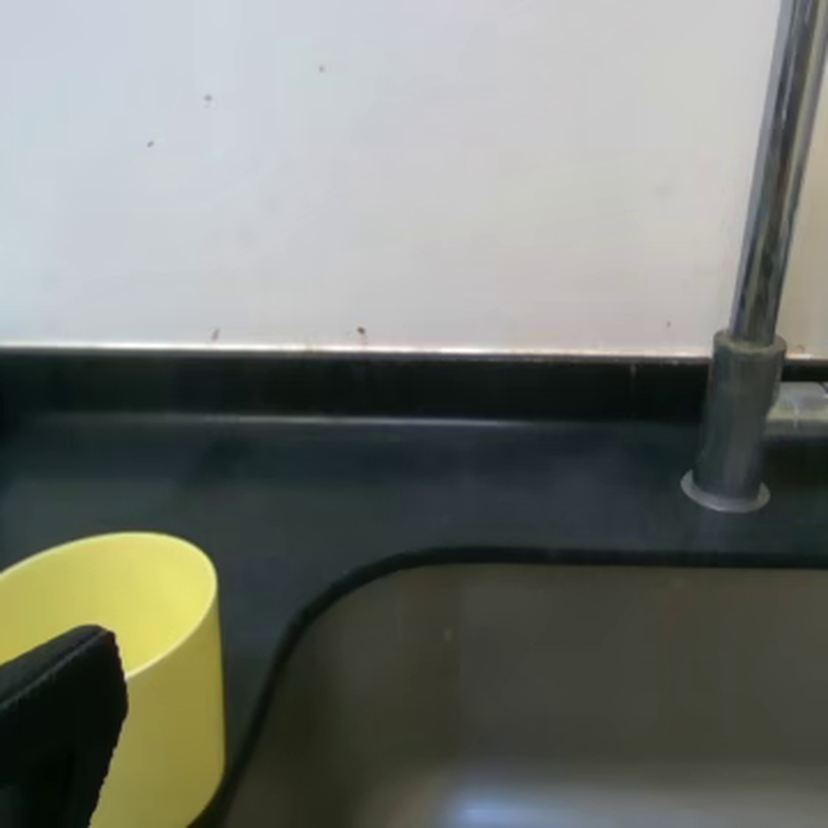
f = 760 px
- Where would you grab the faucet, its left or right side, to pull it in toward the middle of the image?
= left
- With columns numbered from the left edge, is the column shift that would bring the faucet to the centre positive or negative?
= negative
